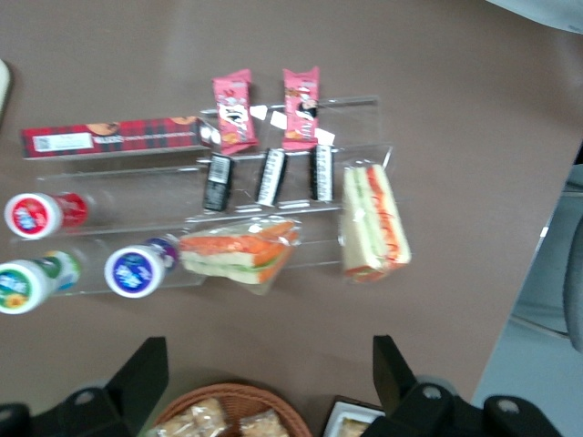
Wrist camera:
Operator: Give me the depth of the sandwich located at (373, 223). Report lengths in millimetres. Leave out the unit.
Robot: 387
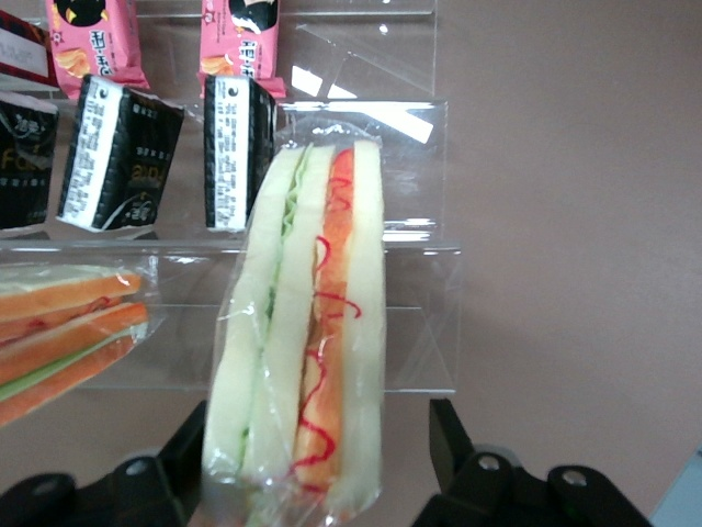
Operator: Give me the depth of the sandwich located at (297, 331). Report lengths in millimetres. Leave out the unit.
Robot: 136
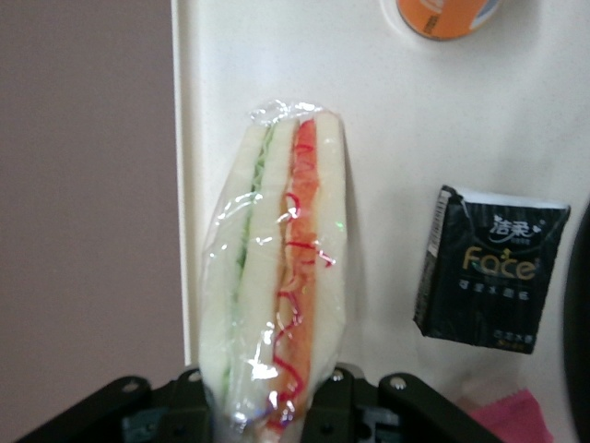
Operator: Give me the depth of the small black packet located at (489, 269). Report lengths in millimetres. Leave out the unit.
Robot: 158
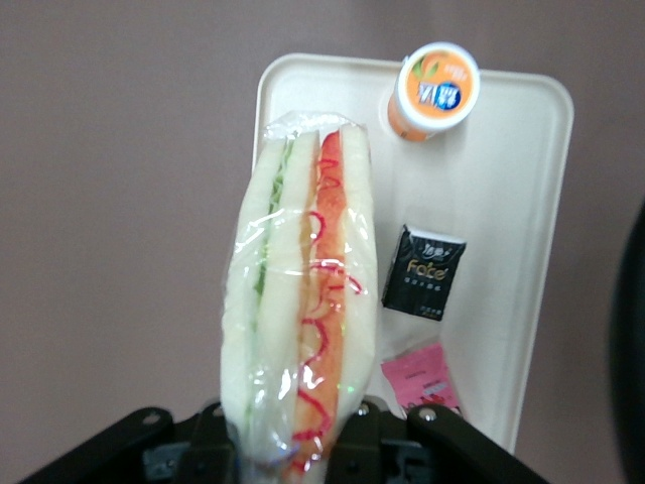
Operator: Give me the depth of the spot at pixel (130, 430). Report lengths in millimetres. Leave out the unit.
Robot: 101
